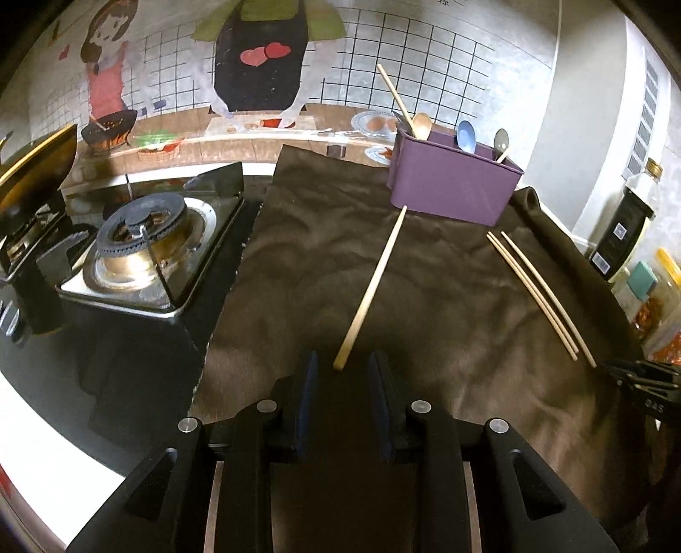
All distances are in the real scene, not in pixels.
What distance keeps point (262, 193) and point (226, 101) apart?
228mm

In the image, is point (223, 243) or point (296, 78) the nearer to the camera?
point (223, 243)

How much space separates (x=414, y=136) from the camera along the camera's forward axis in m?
0.31

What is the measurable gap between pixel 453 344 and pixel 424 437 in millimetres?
145

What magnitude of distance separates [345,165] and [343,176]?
0.04 metres

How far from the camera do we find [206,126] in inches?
14.84

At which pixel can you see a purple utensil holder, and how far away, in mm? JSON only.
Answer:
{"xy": [453, 189], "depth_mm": 315}

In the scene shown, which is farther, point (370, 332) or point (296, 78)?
point (296, 78)

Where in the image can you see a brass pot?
(34, 170)

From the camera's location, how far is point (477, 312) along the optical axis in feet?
0.73

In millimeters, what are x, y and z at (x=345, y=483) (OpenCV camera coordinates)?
(2, 108, 116)

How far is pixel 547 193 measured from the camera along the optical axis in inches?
14.20

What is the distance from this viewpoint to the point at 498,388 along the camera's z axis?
0.17 metres

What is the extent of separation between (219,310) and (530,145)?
610 millimetres

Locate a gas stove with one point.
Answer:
(141,243)

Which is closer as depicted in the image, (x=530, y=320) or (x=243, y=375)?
(x=243, y=375)

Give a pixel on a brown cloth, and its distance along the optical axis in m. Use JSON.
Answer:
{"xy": [426, 298], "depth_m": 0.227}

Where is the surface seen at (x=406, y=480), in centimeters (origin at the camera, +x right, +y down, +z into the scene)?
(3.8, 11.2, 11.8)

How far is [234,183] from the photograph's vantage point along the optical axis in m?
0.29

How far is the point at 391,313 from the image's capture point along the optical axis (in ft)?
0.69

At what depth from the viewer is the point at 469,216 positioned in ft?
1.13
